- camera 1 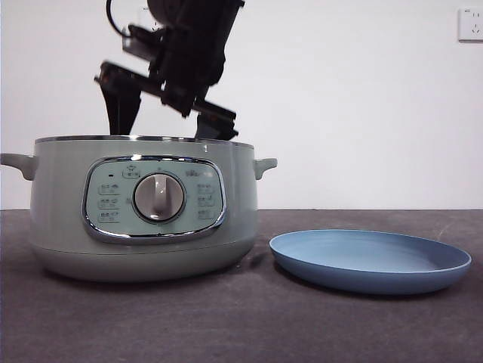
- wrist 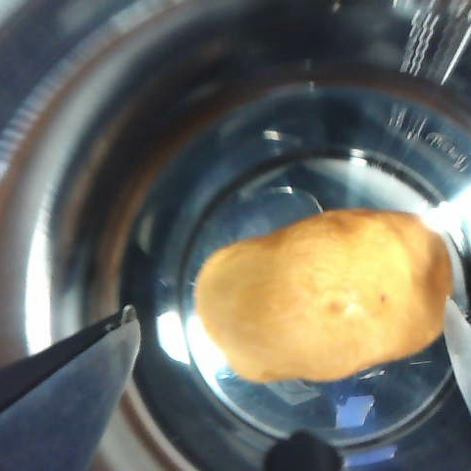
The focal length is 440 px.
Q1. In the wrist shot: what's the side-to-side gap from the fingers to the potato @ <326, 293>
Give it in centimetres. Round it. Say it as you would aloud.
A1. Right: one centimetre

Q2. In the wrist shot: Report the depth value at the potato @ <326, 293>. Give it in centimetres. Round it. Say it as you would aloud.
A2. Fourteen centimetres

